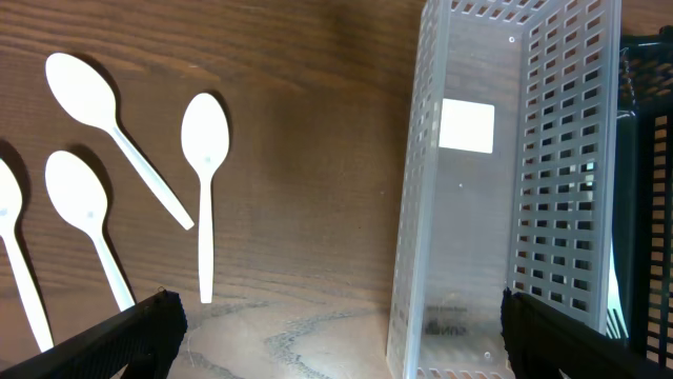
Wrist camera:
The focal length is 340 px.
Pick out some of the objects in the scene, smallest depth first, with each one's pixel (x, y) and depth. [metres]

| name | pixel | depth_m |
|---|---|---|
| white plastic spoon | [11, 195] | 0.262 |
| white plastic spoon | [75, 191] | 0.268 |
| white plastic spoon | [80, 90] | 0.273 |
| white plastic spoon | [205, 136] | 0.283 |
| gray plastic basket | [531, 213] | 0.289 |
| white plastic fork | [615, 327] | 0.304 |
| black plastic basket | [643, 220] | 0.307 |

